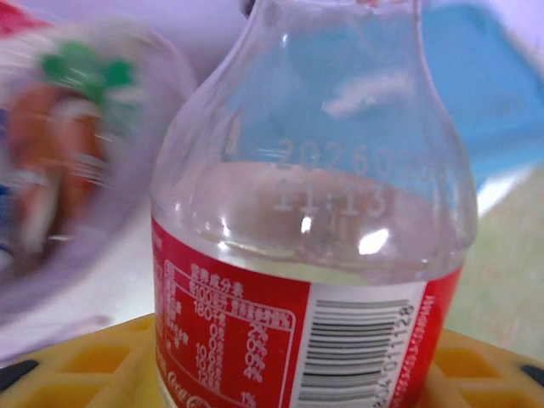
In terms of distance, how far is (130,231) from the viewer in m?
0.17

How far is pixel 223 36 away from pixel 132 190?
0.32 meters

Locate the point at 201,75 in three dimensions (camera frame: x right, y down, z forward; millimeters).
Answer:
(-97, -175, 453)

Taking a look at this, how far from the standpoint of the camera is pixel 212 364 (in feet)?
0.20

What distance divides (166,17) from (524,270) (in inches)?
20.67

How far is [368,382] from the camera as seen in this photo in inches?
2.33

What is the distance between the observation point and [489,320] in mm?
383

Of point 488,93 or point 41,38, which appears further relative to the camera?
point 488,93

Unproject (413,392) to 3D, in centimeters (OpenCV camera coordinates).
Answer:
(2.7, 3.6, 6.3)

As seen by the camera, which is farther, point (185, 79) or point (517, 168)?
point (517, 168)

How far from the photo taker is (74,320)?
0.18m

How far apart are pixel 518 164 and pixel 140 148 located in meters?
0.30

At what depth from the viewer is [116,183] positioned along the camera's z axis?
0.17 m

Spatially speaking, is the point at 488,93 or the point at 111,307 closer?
the point at 111,307

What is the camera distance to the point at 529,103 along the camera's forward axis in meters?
0.31

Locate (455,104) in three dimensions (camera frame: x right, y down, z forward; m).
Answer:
(0.178, -0.097, 0.322)

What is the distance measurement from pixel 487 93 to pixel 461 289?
0.748ft

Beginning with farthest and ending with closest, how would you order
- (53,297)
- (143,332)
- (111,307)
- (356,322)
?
1. (111,307)
2. (53,297)
3. (143,332)
4. (356,322)

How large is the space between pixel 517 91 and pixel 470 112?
52 mm

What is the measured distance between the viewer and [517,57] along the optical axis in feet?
1.11

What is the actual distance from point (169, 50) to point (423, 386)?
0.24 meters

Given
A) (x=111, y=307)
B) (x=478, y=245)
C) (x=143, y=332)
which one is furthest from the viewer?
(x=478, y=245)

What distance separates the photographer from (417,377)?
63 mm
